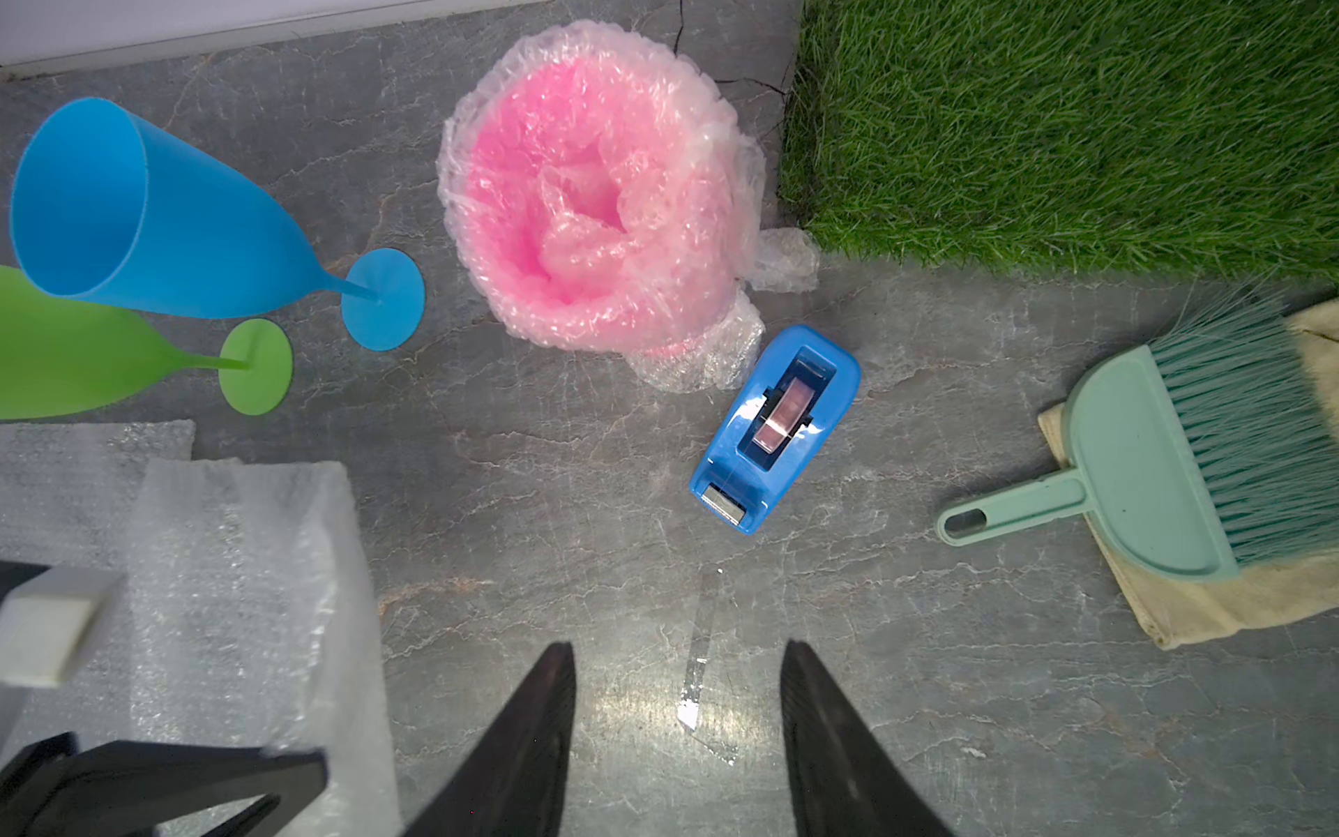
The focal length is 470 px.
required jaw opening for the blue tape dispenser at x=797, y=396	0.052 m.
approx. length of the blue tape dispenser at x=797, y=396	0.109 m.
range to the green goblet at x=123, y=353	0.288 m.
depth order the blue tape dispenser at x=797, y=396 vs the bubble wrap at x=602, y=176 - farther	The blue tape dispenser.
